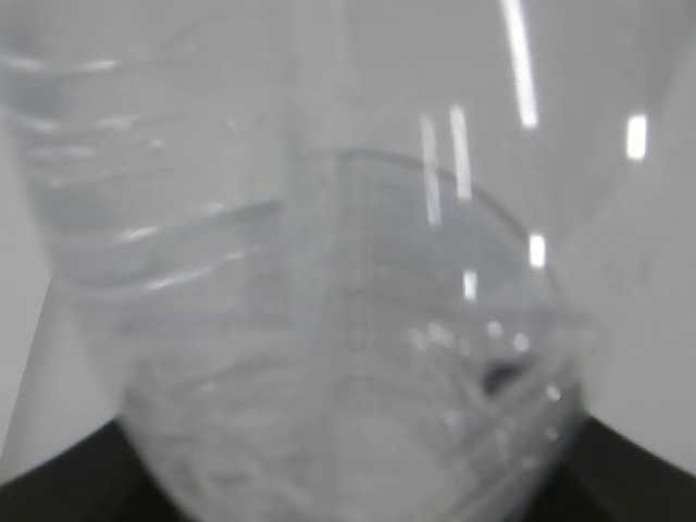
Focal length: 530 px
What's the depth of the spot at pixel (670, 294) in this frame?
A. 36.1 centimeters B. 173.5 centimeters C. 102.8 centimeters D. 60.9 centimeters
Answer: A
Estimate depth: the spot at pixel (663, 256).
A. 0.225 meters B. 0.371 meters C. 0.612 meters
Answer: B
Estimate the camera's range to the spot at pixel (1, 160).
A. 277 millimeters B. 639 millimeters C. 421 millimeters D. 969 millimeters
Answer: C
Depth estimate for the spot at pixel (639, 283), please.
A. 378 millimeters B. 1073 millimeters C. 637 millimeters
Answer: A
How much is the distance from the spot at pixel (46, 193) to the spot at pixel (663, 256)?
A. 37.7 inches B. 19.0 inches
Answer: B
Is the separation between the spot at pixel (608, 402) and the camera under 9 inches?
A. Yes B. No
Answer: B
